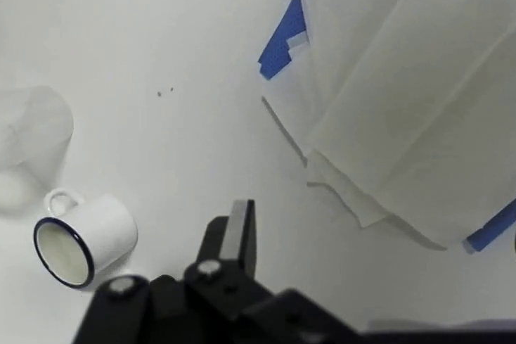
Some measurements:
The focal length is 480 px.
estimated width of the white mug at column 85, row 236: 11 cm.
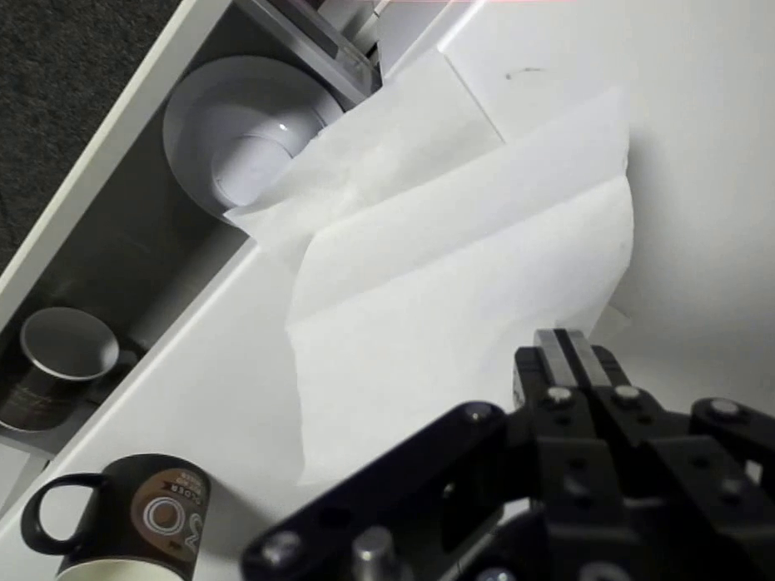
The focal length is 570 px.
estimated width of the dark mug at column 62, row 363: 8 cm.
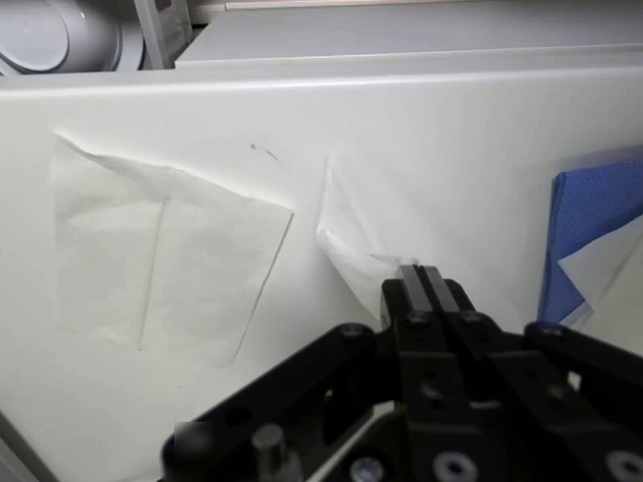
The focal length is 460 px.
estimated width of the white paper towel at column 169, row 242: 15 cm.
